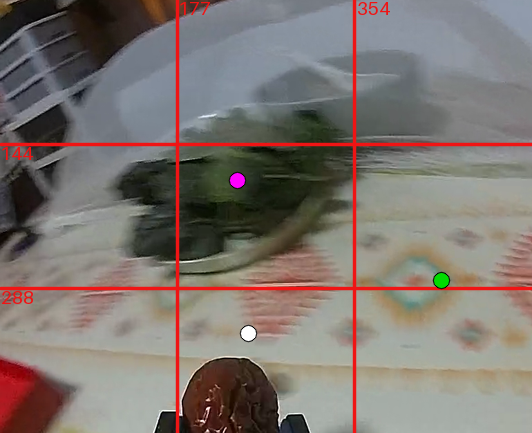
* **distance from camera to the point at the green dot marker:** 255 mm.
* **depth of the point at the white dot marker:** 270 mm.
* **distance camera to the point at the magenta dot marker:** 333 mm.
